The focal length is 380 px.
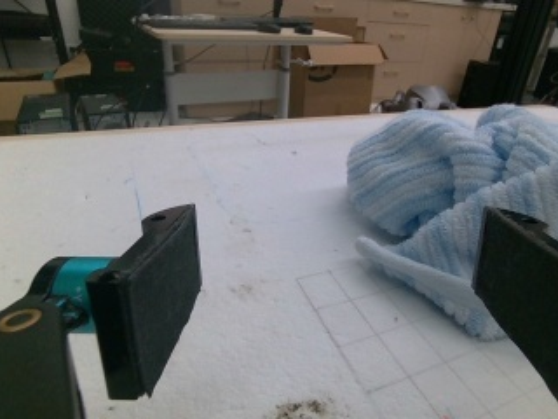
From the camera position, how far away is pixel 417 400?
0.469ft

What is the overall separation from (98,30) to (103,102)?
843mm

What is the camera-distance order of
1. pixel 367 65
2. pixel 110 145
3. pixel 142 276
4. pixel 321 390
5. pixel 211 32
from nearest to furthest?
pixel 142 276 < pixel 321 390 < pixel 110 145 < pixel 211 32 < pixel 367 65

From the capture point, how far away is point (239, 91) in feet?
6.512

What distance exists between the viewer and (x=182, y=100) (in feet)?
6.210

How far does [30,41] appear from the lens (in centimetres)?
239.4

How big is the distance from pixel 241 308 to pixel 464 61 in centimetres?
339.7

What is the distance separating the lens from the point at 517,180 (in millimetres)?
168

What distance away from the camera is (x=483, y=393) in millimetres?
146

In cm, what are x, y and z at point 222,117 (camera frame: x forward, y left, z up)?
(255.5, 37.4, 61.2)

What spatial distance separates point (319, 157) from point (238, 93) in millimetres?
1740

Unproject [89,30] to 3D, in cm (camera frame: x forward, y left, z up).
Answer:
(221.4, 107.8, 102.3)

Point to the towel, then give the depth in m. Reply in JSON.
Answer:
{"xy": [496, 187], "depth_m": 0.172}

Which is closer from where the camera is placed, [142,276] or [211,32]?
[142,276]

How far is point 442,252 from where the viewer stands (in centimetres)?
18.3

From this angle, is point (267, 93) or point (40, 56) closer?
point (267, 93)

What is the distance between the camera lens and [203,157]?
0.345 metres

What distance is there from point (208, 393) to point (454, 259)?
12.6cm
